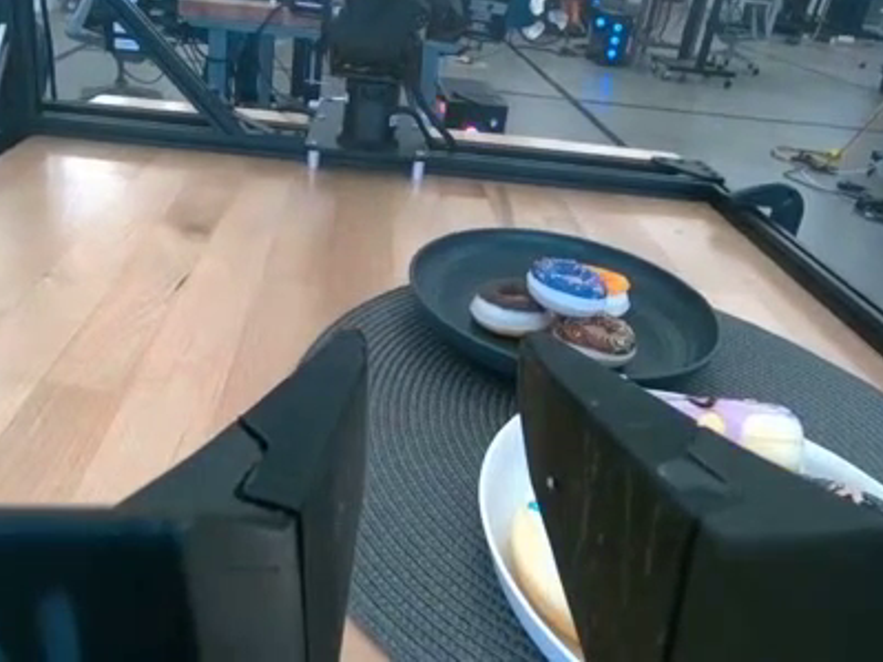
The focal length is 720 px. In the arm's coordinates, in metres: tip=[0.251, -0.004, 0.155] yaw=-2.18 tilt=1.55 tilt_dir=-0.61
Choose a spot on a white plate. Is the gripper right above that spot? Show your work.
White plate: at (505, 483)
Going straight down, the gripper lands: below the picture
Error right in the picture ~ 0.064 m
Error up in the picture ~ 0.159 m
Picture right, in the arm's axes = (cos(yaw), sin(yaw)) = (cos(-2.18), sin(-2.18)) = (-0.572, -0.820)
Picture up, in the arm's axes = (-sin(yaw), cos(yaw)) = (0.820, -0.572)
Move = error right * picture right + error up * picture up = 0.064 * (-0.572, -0.820) + 0.159 * (0.820, -0.572) = (0.094, -0.143) m
Target = tip + move = (0.251, -0.004) + (0.094, -0.143) = (0.345, -0.147) m
Length of the move = sqrt(0.094**2 + (-0.143)**2) = 0.171 m
Lined up (within 0.02 m)? 0.171 >= 0.02, so no
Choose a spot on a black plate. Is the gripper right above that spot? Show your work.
Black plate: at (474, 255)
Going straight down, the gripper lands: below the picture
Error right in the picture ~ 0.077 m
Error up in the picture ~ 0.382 m
Picture right, in the arm's axes = (cos(yaw), sin(yaw)) = (cos(-2.18), sin(-2.18)) = (-0.572, -0.820)
Picture up, in the arm's axes = (-sin(yaw), cos(yaw)) = (0.820, -0.572)
Move = error right * picture right + error up * picture up = 0.077 * (-0.572, -0.820) + 0.382 * (0.820, -0.572) = (0.269, -0.282) m
Target = tip + move = (0.251, -0.004) + (0.269, -0.282) = (0.520, -0.286) m
Length of the move = sqrt(0.269**2 + (-0.282)**2) = 0.390 m
Lined up (within 0.02 m)? 0.390 >= 0.02, so no
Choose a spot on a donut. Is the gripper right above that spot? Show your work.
Donut: at (505, 308)
Going straight down, the gripper lands: below the picture
Error right in the picture ~ 0.085 m
Error up in the picture ~ 0.298 m
Picture right, in the arm's axes = (cos(yaw), sin(yaw)) = (cos(-2.18), sin(-2.18)) = (-0.572, -0.820)
Picture up, in the arm's axes = (-sin(yaw), cos(yaw)) = (0.820, -0.572)
Move = error right * picture right + error up * picture up = 0.085 * (-0.572, -0.820) + 0.298 * (0.820, -0.572) = (0.196, -0.240) m
Target = tip + move = (0.251, -0.004) + (0.196, -0.240) = (0.447, -0.244) m
Length of the move = sqrt(0.196**2 + (-0.240)**2) = 0.310 m
Lined up (within 0.02 m)? 0.310 >= 0.02, so no
